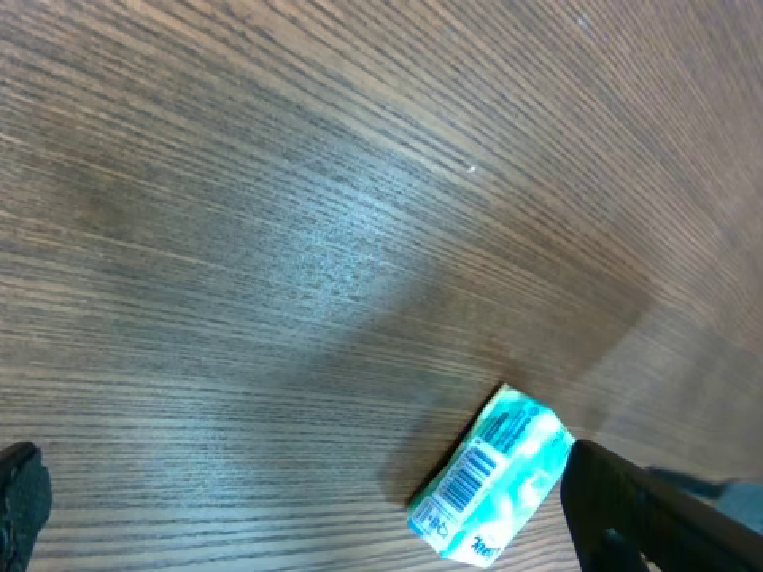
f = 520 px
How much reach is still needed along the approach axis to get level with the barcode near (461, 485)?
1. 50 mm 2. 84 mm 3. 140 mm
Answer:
2
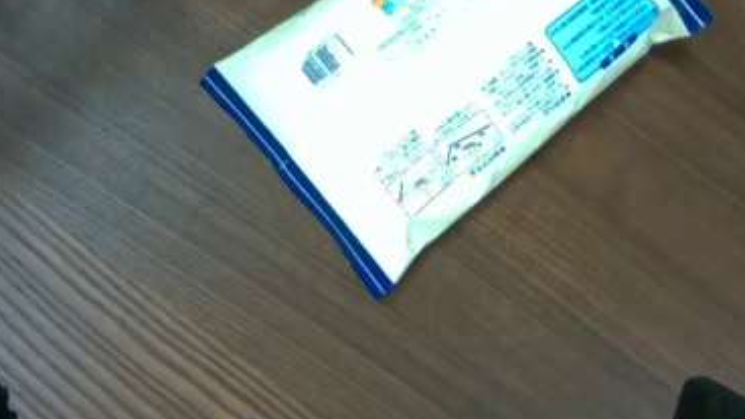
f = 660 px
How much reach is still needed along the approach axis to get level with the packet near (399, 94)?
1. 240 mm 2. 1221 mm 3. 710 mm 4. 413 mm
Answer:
1
